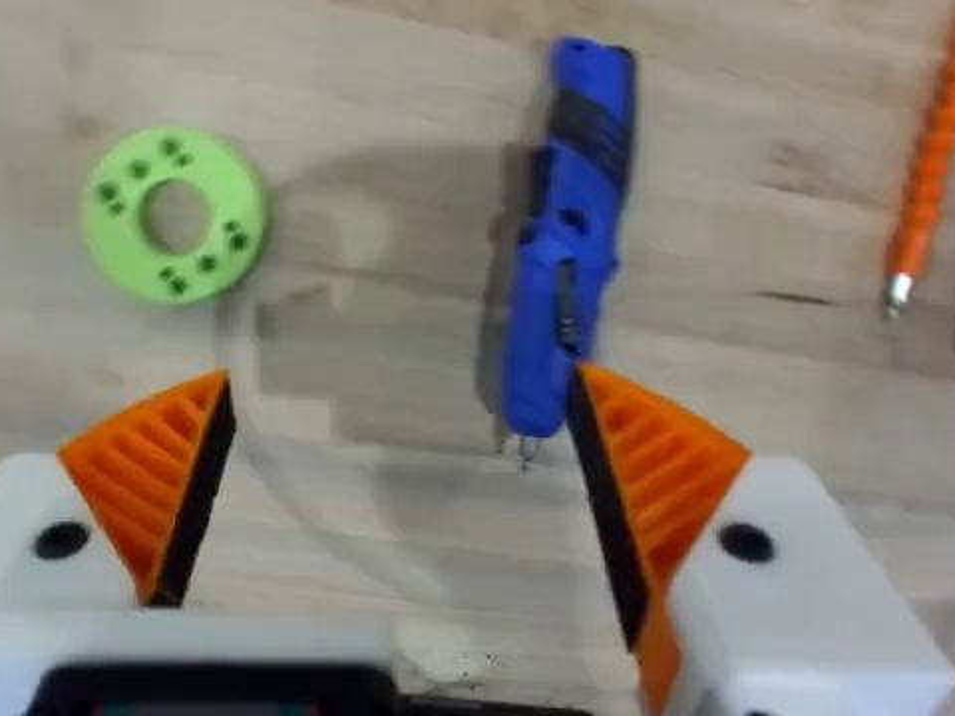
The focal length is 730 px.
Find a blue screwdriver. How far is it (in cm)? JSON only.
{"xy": [566, 247], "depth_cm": 36.6}
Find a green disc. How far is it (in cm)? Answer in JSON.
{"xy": [164, 156], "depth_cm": 36.3}
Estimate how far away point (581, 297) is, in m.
0.370
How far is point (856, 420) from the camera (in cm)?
44.1
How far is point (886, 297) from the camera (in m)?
0.428
